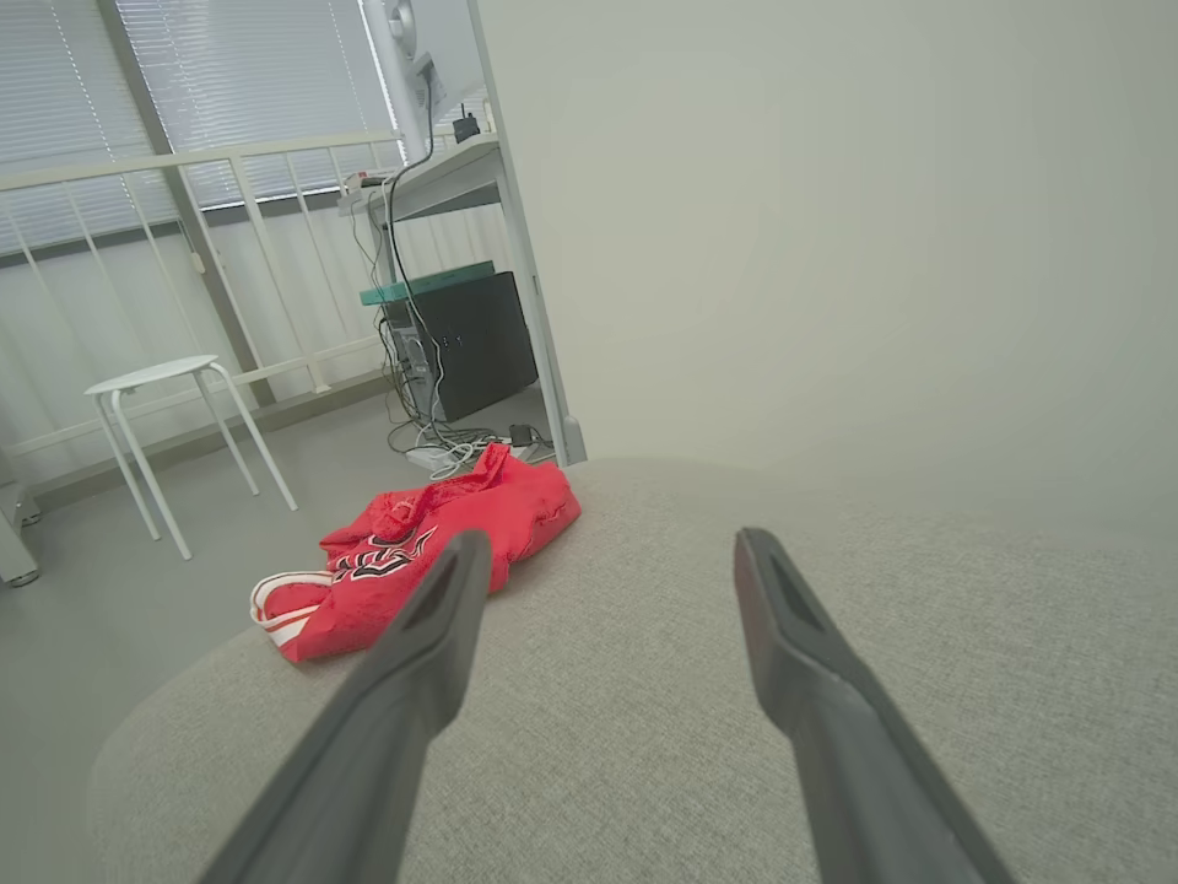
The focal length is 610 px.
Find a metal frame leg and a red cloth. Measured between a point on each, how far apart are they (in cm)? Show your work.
Metal frame leg: pixel (173, 526), depth ≈ 166.3 cm
Red cloth: pixel (325, 612), depth ≈ 35.7 cm
Offset across the image ≈ 102.9 cm
Depth offset = 166.3 − 35.7 = 130.6 cm
Distance = √(offset across the image² + depth offset²) = √(102.9² + 130.6²) = 166.3 cm
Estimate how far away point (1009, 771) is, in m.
0.20
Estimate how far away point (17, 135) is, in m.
2.07
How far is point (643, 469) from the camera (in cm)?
55.8
